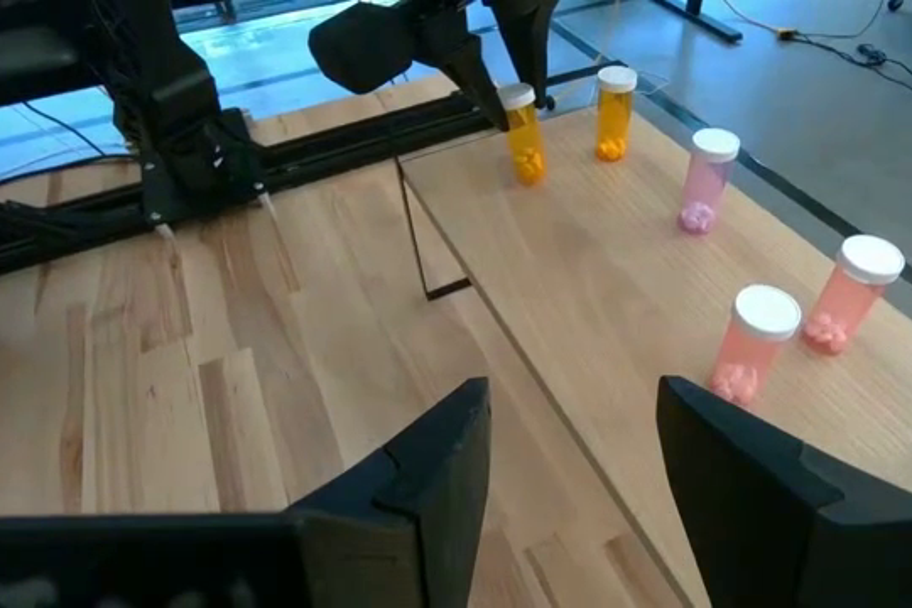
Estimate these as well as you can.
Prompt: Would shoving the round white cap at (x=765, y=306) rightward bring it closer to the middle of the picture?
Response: No.

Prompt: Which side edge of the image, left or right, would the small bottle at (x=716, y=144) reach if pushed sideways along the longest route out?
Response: Left.

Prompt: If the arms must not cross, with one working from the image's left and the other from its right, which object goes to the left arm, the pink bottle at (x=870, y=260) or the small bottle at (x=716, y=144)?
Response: The small bottle.

